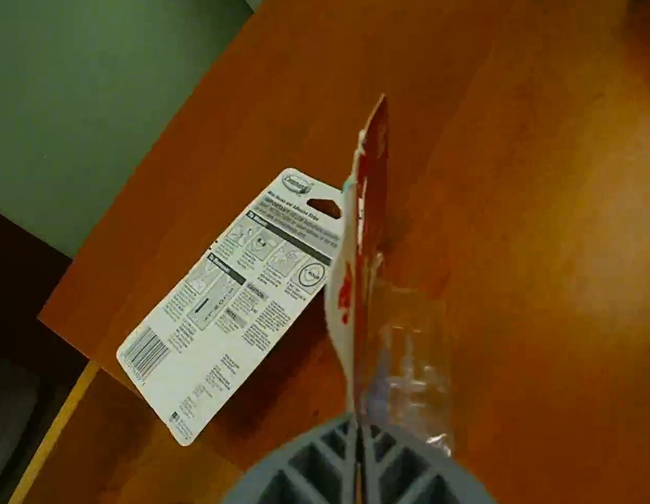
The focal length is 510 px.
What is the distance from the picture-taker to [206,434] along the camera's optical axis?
11.52 inches

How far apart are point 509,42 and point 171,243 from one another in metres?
0.288

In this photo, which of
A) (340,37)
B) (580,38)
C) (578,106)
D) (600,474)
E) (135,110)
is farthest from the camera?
(135,110)

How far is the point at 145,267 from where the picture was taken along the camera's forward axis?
388 millimetres

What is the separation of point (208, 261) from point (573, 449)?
0.240 metres

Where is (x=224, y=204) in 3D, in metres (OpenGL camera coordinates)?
(-0.077, 0.036, -0.387)

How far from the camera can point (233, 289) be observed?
30.9 centimetres

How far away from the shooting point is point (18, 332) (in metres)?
0.740

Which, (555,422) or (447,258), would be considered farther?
(447,258)

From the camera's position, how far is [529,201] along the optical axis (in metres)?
0.280

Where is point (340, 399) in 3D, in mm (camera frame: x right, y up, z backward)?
(8, -79, -270)

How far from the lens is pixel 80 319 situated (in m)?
0.393

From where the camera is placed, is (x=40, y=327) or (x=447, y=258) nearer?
(x=447, y=258)

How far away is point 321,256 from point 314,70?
0.655 feet

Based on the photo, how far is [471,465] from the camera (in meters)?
0.224

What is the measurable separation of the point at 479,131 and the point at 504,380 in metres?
0.163

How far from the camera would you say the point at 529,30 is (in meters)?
0.347

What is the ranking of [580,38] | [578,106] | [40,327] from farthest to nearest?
[40,327]
[580,38]
[578,106]

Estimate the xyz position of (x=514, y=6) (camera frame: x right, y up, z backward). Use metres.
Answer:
(0.140, 0.186, -0.365)

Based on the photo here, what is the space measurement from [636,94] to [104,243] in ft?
1.339

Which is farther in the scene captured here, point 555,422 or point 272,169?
point 272,169

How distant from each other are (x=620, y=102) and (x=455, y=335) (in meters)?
0.176

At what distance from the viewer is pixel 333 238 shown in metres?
0.298
